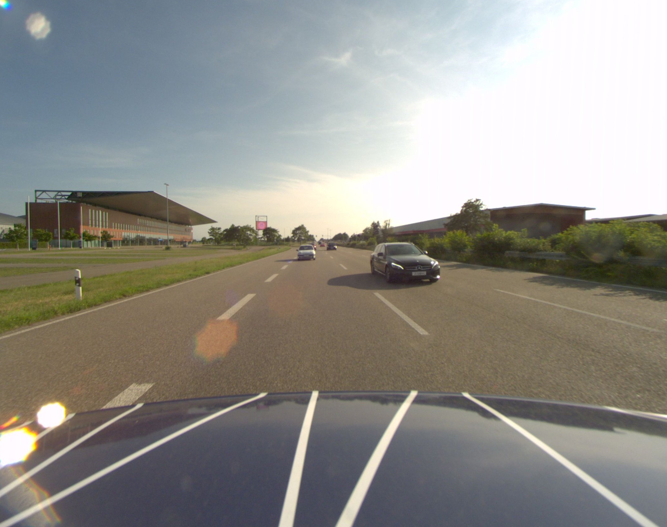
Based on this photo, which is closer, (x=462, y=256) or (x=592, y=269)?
(x=592, y=269)

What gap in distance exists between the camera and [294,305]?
7.98 m

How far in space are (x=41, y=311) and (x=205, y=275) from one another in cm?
806

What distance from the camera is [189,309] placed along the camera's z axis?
302 inches

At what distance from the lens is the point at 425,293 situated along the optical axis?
914cm

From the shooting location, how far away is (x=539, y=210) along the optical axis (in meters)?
74.1

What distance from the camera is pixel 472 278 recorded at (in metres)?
12.3

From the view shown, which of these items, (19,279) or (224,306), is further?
(19,279)

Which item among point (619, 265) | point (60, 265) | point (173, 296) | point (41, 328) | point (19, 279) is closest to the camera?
point (41, 328)

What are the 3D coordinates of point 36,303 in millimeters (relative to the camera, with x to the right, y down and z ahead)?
(-9637, 1293, 8940)

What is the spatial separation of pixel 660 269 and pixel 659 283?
0.76m

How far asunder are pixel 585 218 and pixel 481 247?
3052 inches

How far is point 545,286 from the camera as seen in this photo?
992cm

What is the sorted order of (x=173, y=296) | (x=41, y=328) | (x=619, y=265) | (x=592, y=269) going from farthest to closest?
(x=592, y=269) > (x=619, y=265) > (x=173, y=296) > (x=41, y=328)

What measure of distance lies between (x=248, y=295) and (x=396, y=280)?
241 inches

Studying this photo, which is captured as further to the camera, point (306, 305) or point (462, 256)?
point (462, 256)

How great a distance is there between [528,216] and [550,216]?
19.4 ft

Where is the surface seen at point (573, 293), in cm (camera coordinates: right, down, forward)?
(670, 83, 873)

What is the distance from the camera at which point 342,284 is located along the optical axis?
11.6 metres

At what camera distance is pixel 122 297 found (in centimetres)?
905

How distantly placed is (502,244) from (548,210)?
238ft

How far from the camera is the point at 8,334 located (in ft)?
18.1

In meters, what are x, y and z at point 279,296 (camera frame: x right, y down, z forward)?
(-1.79, 1.03, 9.37)
